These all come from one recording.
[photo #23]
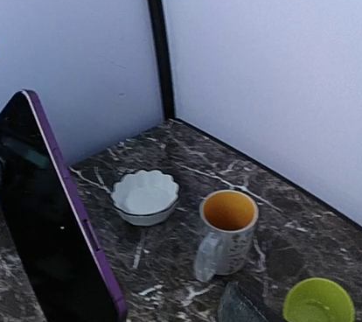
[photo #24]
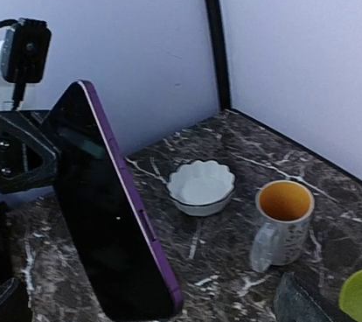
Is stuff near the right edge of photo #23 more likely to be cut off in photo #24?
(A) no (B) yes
(B) yes
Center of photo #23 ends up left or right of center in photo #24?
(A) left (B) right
(B) right
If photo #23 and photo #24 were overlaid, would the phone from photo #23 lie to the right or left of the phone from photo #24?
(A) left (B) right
(A) left
